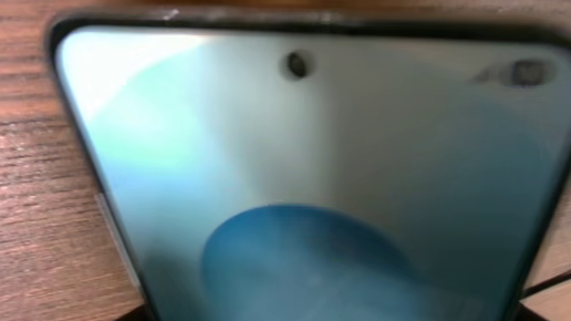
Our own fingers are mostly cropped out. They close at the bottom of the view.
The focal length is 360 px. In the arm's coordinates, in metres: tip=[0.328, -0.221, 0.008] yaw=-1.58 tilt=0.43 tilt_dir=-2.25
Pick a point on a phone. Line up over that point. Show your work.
Phone: at (292, 270)
Spot straight below the gripper: (335, 305)
Error right in the picture ≈ -0.010 m
Error up in the picture ≈ 0.026 m
Picture right, in the arm's axes = (cos(yaw), sin(yaw)) = (cos(-1.58), sin(-1.58)) = (-0.009, -1.000)
Picture up, in the arm's axes = (-sin(yaw), cos(yaw)) = (1.000, -0.009)
Move = error right × picture right + error up × picture up = -0.010 × (-0.009, -1.000) + 0.026 × (1.000, -0.009) = (0.026, 0.010) m
Target = tip + move = (0.328, -0.221) + (0.026, 0.010) = (0.354, -0.211) m
Distance to move = √(0.026² + 0.010²) = 0.028 m
Lined up before moving (within 0.02 m)? 0.028 ≥ 0.02, so no
